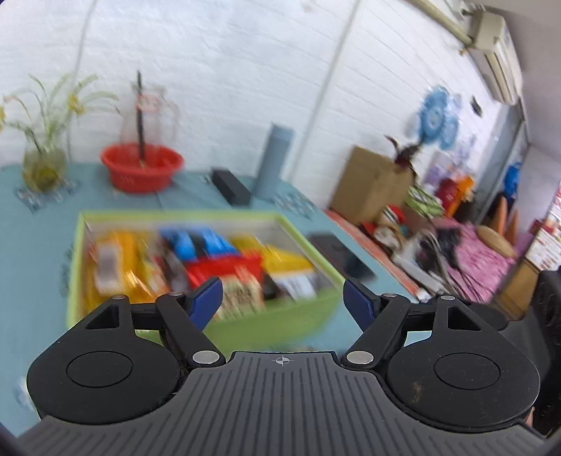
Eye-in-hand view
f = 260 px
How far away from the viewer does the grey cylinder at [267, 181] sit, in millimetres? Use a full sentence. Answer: Measured from the camera, the grey cylinder at [267, 181] is 624 mm away.
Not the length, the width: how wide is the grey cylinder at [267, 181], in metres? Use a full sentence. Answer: The width across the grey cylinder at [267, 181] works out to 0.051 m.
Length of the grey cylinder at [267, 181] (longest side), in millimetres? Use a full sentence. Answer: In real life, the grey cylinder at [267, 181] is about 181 mm long.
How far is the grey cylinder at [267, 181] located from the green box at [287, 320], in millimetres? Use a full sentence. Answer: A string stretched from the grey cylinder at [267, 181] to the green box at [287, 320] would measure 425 mm.
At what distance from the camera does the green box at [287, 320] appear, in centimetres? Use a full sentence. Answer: Seen from the camera, the green box at [287, 320] lies at a depth of 24.8 cm.
